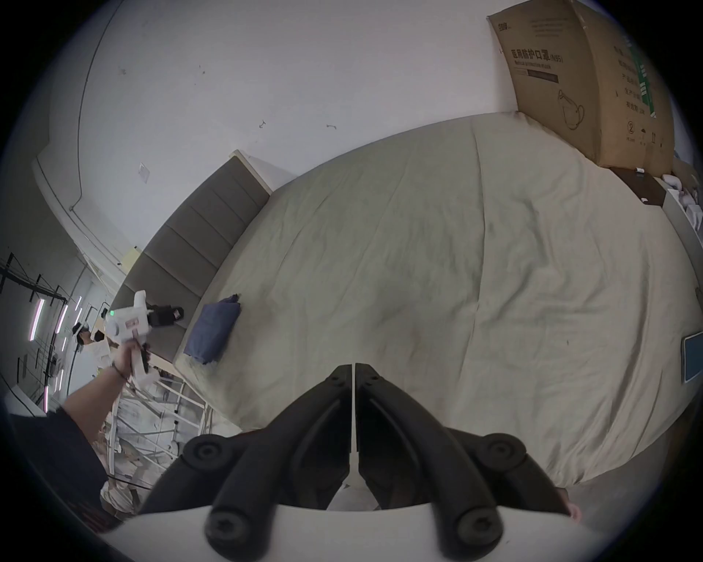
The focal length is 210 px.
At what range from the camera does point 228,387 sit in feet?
1.225

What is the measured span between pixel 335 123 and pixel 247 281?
870 mm

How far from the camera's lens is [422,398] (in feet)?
0.702

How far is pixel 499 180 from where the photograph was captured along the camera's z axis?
0.345 m

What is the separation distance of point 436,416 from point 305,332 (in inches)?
10.06

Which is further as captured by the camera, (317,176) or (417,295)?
(317,176)

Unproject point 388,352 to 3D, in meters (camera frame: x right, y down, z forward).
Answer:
(0.051, 0.097, 0.271)

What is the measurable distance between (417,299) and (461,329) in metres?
0.079

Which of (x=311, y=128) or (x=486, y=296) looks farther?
(x=311, y=128)

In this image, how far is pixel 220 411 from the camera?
345 mm

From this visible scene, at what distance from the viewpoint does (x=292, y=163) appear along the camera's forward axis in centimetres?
107.6

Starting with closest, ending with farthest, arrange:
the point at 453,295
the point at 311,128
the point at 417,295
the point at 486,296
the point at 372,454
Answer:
1. the point at 372,454
2. the point at 486,296
3. the point at 453,295
4. the point at 417,295
5. the point at 311,128

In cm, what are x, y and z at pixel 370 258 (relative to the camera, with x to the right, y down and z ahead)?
(3.7, -4.3, 39.1)

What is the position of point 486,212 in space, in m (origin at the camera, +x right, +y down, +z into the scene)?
(0.250, -0.126, 0.318)

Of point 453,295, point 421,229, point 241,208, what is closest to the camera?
point 453,295

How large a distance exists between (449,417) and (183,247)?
1.063 meters

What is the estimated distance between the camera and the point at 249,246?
806 mm

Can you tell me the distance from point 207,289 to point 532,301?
3.554 feet

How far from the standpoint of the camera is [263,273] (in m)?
0.579

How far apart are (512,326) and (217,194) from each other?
124.7 cm

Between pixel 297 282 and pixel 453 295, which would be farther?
pixel 297 282

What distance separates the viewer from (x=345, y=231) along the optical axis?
491 mm

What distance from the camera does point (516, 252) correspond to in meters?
0.250
